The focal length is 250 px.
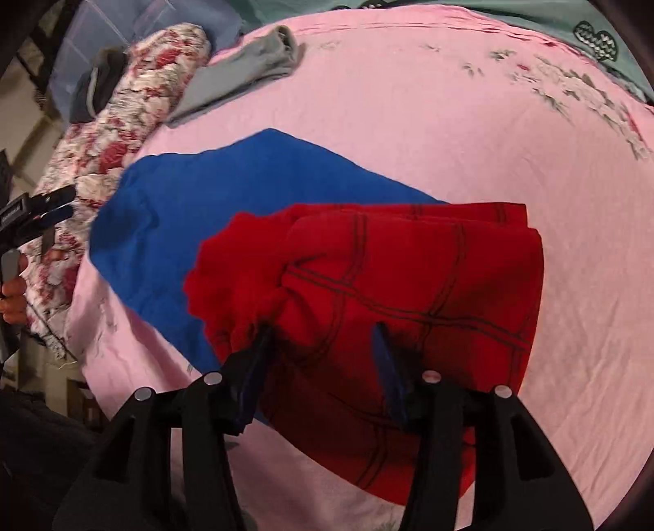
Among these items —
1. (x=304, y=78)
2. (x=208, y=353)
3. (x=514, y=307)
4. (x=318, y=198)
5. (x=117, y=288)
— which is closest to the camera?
(x=514, y=307)

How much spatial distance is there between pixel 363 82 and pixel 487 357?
29.6 cm

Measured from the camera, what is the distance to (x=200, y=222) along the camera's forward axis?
0.191 metres

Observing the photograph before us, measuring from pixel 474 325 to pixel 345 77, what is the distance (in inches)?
12.05

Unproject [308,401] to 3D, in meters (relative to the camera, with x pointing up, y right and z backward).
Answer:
(-0.063, -0.007, -0.106)

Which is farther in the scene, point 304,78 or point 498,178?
point 304,78

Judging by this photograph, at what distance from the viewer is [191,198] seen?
206mm

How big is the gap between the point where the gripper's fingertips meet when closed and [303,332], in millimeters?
19

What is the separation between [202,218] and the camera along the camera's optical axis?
192mm

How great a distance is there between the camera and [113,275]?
0.197 metres

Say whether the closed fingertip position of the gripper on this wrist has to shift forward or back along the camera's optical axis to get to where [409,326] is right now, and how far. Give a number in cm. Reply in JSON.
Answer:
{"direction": "back", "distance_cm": 2.5}

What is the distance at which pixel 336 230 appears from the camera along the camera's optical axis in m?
0.118

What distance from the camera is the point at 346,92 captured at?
0.771 feet

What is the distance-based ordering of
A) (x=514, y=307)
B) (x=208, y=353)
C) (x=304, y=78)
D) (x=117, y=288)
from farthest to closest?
1. (x=304, y=78)
2. (x=117, y=288)
3. (x=208, y=353)
4. (x=514, y=307)

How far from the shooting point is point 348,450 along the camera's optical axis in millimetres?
94

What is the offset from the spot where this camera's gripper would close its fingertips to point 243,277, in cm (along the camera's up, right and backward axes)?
(3.1, -4.5, -0.4)

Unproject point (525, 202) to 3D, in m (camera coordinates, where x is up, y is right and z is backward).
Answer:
(0.047, 0.146, -0.135)

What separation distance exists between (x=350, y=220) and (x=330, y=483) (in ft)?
0.478

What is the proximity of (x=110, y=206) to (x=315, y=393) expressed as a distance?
321mm

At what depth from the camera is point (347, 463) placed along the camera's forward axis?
9.2 centimetres

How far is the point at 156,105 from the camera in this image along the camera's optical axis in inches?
14.22

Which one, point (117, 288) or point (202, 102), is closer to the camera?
point (117, 288)

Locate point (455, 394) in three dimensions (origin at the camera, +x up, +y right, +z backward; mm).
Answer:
(-40, 41, -64)

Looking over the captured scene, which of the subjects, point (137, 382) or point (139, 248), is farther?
point (139, 248)

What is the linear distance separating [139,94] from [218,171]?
1.362 feet

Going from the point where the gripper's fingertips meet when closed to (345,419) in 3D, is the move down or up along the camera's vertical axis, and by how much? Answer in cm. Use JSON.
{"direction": "down", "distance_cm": 3.3}

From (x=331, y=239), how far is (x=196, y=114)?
0.383 meters
